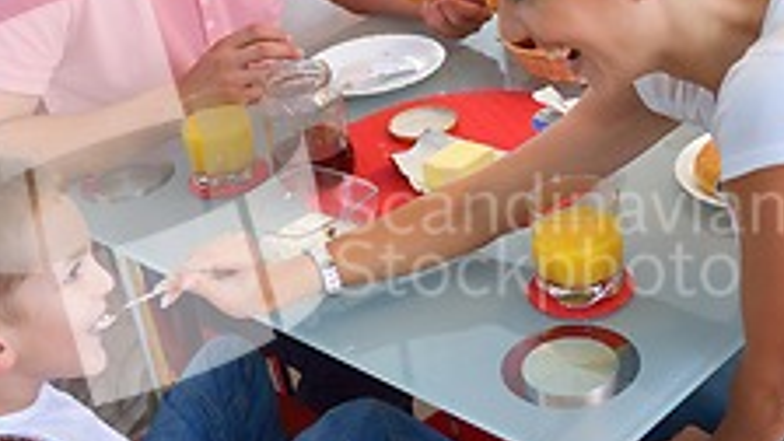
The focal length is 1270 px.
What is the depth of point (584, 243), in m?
1.144
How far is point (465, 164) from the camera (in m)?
1.355
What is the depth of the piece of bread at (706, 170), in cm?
129.4
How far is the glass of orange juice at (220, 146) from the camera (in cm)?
141.3
